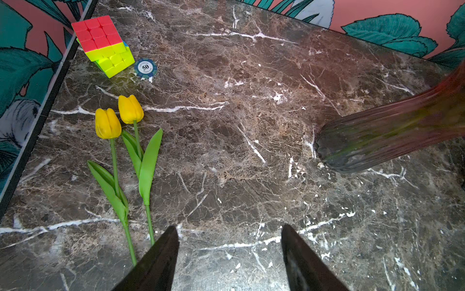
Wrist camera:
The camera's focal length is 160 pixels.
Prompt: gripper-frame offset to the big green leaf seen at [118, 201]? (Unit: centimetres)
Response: Left 15.6 cm, then down 8.8 cm, then forward 10.8 cm

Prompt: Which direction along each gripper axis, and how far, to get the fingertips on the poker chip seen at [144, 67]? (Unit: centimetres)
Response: Left 16.0 cm, then up 6.5 cm, then forward 27.6 cm

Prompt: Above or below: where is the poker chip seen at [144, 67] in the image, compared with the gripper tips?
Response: Above

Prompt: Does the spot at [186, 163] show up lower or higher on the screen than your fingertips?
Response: Higher

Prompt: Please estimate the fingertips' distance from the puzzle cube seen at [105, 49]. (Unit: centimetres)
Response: About 30.7 cm

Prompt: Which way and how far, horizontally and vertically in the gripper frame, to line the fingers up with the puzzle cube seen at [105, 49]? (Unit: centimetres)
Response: Left 19.0 cm, then up 9.3 cm

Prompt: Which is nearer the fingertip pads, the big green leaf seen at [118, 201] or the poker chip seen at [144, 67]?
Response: The big green leaf

